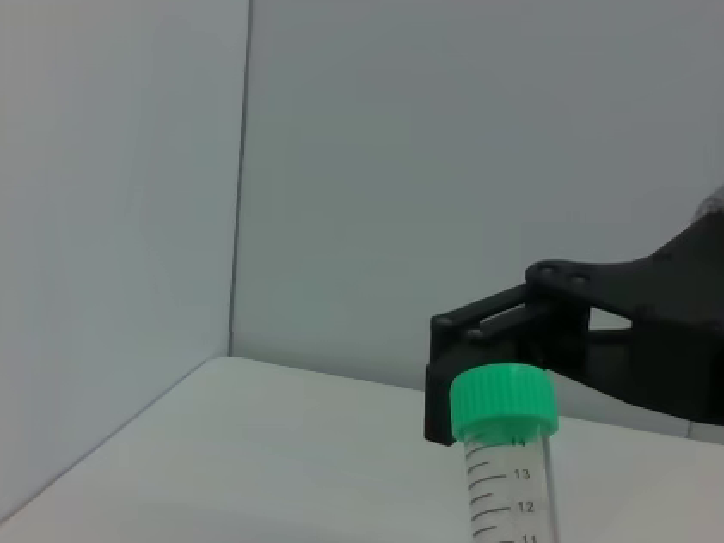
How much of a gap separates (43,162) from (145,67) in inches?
4.89

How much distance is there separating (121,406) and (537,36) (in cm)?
40.1

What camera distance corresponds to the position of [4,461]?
1.871 ft

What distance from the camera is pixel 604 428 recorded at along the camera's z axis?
835 millimetres

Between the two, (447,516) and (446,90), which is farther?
(446,90)

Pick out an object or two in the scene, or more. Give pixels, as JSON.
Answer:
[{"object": "capped tube", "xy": [509, 511]}]

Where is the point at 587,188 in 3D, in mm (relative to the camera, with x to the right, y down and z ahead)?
(168, -62, 806)

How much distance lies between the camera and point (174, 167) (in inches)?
28.50

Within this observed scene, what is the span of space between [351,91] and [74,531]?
1.332ft

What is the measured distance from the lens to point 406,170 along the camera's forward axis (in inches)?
32.71

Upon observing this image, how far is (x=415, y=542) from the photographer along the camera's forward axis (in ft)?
2.04

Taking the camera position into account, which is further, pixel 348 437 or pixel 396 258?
pixel 396 258

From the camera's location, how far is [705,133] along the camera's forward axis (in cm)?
78.0

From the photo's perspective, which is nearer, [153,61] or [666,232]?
[153,61]

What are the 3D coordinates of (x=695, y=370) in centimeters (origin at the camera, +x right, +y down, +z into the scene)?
(9.2, 2.8, 29.8)

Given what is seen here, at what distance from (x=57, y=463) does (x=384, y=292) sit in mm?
322

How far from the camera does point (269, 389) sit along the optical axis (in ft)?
2.74

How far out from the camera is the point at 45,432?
0.61 m
